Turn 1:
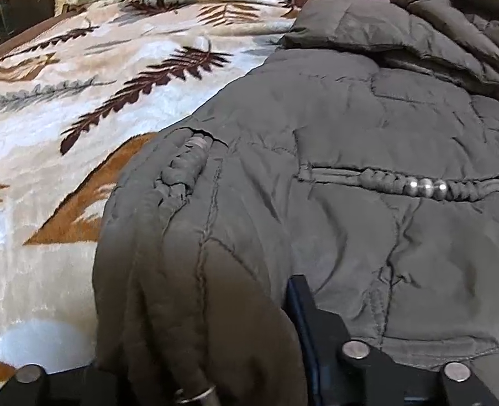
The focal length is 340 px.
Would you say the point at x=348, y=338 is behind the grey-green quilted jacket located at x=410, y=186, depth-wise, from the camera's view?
No.
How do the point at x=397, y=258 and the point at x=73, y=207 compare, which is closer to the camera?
The point at x=397, y=258.
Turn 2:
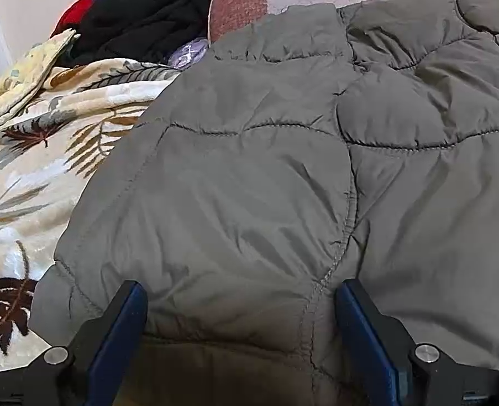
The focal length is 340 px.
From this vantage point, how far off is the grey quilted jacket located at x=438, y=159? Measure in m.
Approximately 0.123 m.
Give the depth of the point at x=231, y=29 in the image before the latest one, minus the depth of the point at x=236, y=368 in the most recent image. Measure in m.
0.317 m.
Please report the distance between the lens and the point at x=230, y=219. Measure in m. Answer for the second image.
Approximately 0.128 m.
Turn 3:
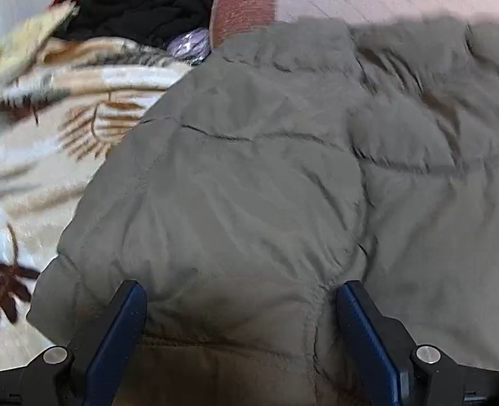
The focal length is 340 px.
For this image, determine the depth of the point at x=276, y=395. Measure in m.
Approximately 0.095 m.
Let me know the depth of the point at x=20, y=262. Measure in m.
Approximately 0.199 m.
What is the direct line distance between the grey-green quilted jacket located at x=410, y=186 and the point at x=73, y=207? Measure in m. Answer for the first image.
Approximately 0.187 m.
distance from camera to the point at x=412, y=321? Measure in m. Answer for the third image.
Approximately 0.101 m.
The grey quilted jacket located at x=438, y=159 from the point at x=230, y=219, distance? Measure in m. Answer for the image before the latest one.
Approximately 0.087 m.
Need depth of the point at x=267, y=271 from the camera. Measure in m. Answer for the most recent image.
Approximately 0.116 m.
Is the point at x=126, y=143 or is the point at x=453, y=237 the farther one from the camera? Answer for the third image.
The point at x=126, y=143.
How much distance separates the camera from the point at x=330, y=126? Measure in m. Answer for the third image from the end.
Approximately 0.200 m.
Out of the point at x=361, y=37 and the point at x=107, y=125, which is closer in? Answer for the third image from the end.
The point at x=107, y=125.
